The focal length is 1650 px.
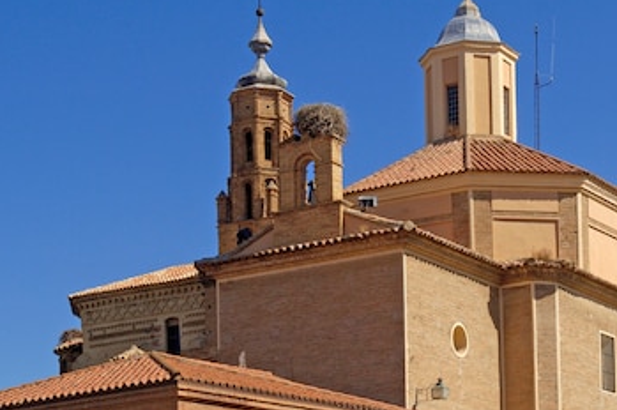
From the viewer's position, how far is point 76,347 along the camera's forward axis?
52.9m

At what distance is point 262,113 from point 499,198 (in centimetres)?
1564

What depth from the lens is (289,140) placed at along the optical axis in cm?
3640

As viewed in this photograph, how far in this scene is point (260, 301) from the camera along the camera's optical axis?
3492cm

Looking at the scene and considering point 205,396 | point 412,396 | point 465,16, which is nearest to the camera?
point 205,396

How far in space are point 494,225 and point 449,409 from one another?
5.72 metres

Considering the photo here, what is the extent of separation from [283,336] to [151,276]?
56.5 ft

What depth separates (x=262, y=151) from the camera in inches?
2037

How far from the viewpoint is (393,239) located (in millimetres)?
32954

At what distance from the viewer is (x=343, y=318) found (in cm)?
3354

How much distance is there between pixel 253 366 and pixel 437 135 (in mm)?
10356

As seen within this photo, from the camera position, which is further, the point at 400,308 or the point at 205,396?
the point at 400,308

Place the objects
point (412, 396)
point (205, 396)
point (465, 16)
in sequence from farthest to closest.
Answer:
point (465, 16) > point (412, 396) > point (205, 396)

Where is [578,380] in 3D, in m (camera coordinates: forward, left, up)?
(36.14, -5.97, -3.88)

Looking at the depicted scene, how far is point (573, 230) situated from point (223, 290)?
8.38 m

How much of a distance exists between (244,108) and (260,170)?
2.03m

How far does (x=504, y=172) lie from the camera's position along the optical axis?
3774cm

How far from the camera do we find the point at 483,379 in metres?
34.8

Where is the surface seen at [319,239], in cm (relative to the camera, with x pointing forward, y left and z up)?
(3504, -23, -73)

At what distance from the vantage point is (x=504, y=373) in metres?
35.5

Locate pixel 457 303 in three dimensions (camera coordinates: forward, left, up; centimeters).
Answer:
(3447, -311, -206)

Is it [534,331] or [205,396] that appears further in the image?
[534,331]
